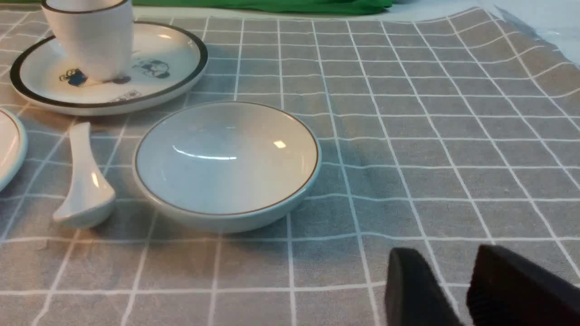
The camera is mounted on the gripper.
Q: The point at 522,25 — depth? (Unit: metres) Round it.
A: 0.52 m.
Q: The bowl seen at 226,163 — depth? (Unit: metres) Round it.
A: 0.32 m.
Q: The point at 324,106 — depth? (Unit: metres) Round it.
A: 0.39 m.
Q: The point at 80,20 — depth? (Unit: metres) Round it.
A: 0.36 m.
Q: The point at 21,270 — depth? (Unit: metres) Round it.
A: 0.25 m.
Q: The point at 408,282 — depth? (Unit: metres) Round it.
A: 0.09 m.
